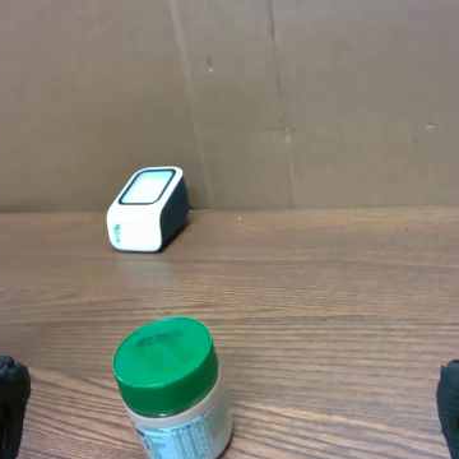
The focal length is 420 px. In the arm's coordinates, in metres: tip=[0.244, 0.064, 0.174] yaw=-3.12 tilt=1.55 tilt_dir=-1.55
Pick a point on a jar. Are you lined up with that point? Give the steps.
Jar: at (166, 364)
Spot straight below the gripper: below the picture
Error right in the picture ≈ -0.063 m
Error up in the picture ≈ 0.123 m
Picture right, in the arm's axes = (cos(yaw), sin(yaw)) = (cos(-3.12), sin(-3.12)) = (-1.000, -0.022)
Picture up, in the arm's axes = (-sin(yaw), cos(yaw)) = (0.022, -1.000)
Move = error right · picture right + error up · picture up = -0.063 · (-1.000, -0.022) + 0.123 · (0.022, -1.000) = (0.066, -0.122) m
New position = tip + move = (0.244, 0.064) + (0.066, -0.122) = (0.310, -0.058) m
Distance to move = √(0.066² + (-0.122)²) = 0.139 m
Lined up (within 0.02 m)? 0.139 ≥ 0.02, so no
